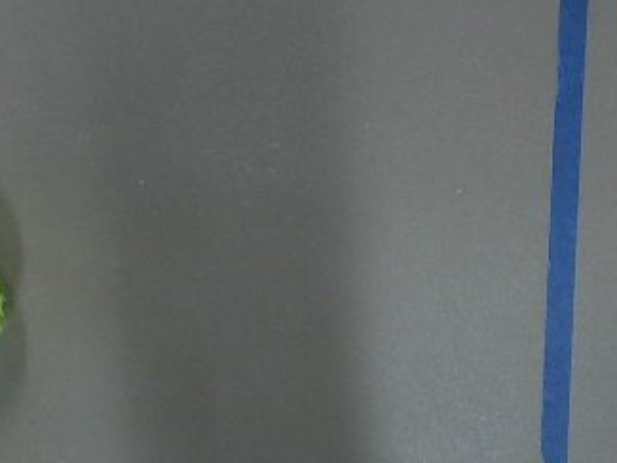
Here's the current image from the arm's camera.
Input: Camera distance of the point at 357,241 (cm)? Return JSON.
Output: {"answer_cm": 32.7}
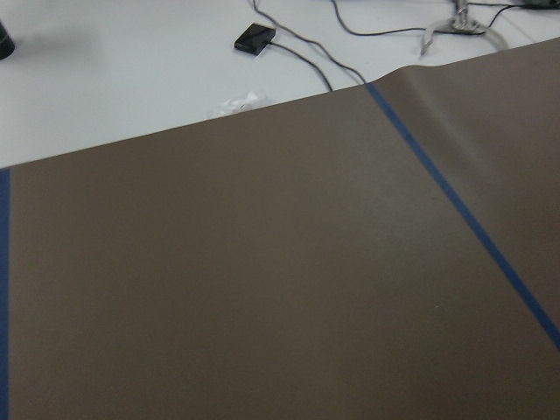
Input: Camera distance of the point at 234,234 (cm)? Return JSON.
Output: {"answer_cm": 37.4}
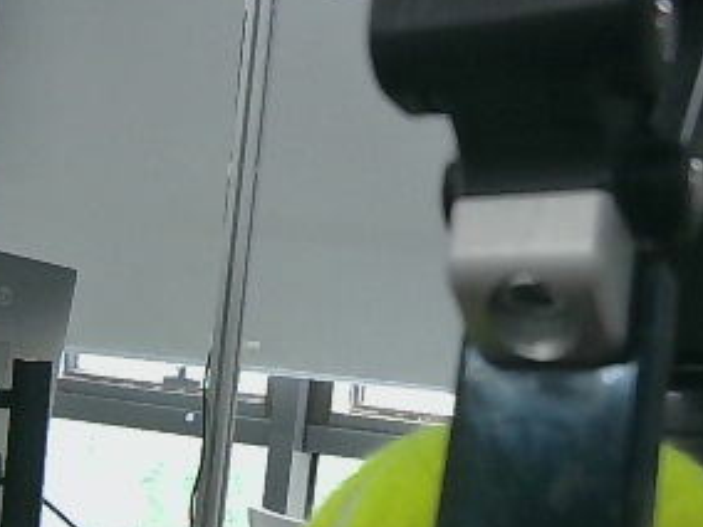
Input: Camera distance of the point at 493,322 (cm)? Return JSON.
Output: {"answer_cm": 12.2}
